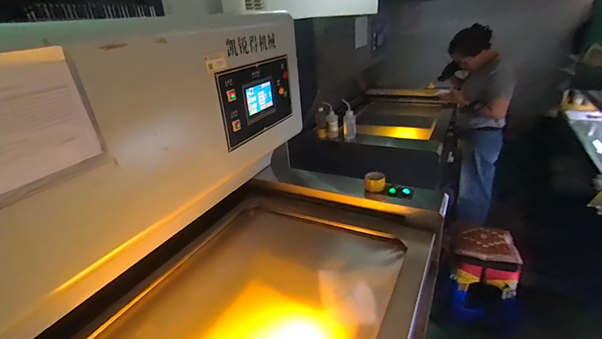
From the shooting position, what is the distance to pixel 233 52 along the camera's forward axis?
0.956 m

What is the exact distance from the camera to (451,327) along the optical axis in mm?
1786

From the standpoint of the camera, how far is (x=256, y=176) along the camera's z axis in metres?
1.507

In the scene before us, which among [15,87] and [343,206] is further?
[343,206]

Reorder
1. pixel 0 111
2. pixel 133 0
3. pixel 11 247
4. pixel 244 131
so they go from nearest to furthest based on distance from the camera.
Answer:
pixel 0 111 < pixel 11 247 < pixel 244 131 < pixel 133 0

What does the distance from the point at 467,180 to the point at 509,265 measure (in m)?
0.731

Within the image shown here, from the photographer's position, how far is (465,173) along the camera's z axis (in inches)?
86.70

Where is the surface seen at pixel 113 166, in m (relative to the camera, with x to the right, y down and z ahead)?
(-0.420, -0.007, 0.686)

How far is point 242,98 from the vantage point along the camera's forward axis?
3.341 feet

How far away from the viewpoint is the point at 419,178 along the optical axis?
193.9 cm

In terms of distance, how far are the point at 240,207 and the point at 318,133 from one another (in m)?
0.778

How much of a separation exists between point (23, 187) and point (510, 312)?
6.822 ft

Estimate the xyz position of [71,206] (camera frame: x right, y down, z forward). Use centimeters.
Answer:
(-48.7, 7.8, 65.0)

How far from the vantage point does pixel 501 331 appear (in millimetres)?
1694

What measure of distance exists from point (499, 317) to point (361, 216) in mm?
1036

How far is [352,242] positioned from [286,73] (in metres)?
0.741

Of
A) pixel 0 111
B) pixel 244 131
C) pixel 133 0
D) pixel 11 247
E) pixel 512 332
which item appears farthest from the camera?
pixel 512 332

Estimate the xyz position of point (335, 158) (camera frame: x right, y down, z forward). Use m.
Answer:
(0.231, -0.078, 2.121)

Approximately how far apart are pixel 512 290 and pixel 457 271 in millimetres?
266

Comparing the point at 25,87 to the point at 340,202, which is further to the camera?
the point at 340,202

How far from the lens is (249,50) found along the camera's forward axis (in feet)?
3.342

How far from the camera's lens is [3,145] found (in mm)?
529

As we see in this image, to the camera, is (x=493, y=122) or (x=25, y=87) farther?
(x=493, y=122)
